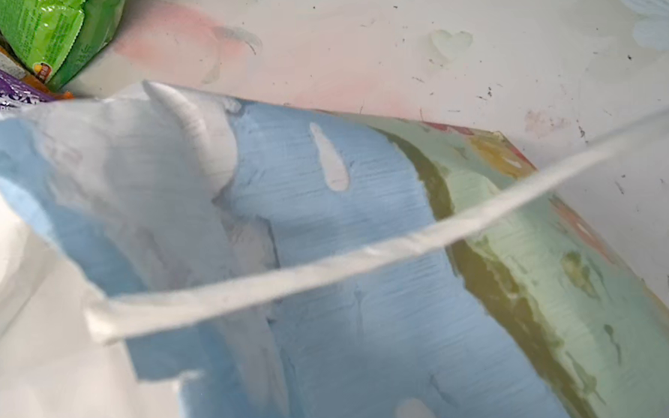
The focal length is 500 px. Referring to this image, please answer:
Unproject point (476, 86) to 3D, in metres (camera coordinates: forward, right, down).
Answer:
(0.431, 0.112, -0.090)

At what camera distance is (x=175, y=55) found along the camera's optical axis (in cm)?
45.6

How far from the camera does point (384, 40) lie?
18.07 inches

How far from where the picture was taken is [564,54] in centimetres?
44.7

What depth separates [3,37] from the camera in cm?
41.3

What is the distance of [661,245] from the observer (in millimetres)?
360

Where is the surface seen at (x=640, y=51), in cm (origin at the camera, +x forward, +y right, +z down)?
(44.6, 24.2, -11.6)

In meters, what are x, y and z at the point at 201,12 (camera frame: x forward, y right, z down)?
(0.483, -0.129, -0.174)

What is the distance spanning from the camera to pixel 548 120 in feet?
1.355

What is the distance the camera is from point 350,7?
480mm

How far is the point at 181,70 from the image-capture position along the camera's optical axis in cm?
44.6

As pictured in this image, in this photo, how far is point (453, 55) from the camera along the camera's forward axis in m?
0.448
